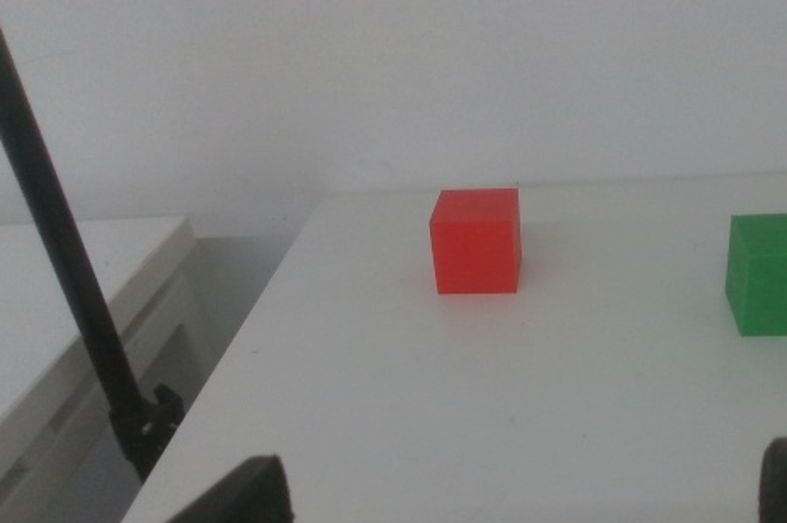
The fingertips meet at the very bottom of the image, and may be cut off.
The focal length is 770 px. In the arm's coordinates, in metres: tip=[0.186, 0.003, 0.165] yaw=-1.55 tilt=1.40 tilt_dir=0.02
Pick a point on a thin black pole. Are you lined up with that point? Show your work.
Thin black pole: at (67, 255)
Spot straight below the gripper: below the image
Gap right in the image ≈ -0.257 m
Gap up in the image ≈ 0.306 m
Image right, in the arm's axes = (cos(yaw), sin(yaw)) = (cos(-1.55), sin(-1.55)) = (0.021, -1.000)
Image up, in the arm's axes = (-sin(yaw), cos(yaw)) = (1.000, 0.021)
Move = gap right · image right + gap up · image up = -0.257 · (0.021, -1.000) + 0.306 · (1.000, 0.021) = (0.301, 0.263) m
New position = tip + move = (0.186, 0.003) + (0.301, 0.263) = (0.487, 0.266) m
Length of the move = √(0.301² + 0.263²) = 0.400 m
Lined up (within 0.02 m)? 0.400 ≥ 0.02, so no
